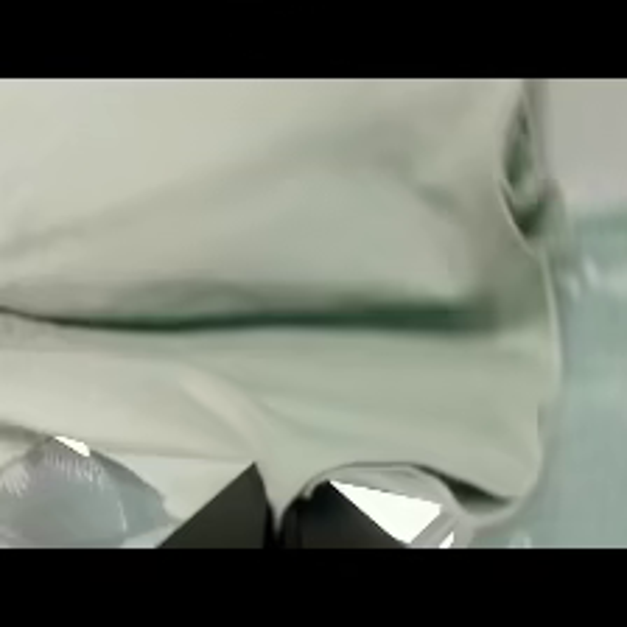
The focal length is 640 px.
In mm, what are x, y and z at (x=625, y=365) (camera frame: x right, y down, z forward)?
(112, 5, 205)

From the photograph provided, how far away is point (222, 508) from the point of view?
0.491 feet

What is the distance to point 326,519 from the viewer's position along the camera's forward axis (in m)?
0.144

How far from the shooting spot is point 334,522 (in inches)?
5.61

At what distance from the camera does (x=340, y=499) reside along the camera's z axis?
157 millimetres

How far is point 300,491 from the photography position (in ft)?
0.550

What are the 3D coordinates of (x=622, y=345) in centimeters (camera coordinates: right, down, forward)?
(11.1, -0.1, 20.3)

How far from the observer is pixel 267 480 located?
175 mm

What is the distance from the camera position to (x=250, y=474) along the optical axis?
0.572 ft

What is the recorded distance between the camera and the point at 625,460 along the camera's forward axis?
0.214 meters

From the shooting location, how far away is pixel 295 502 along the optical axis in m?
0.162
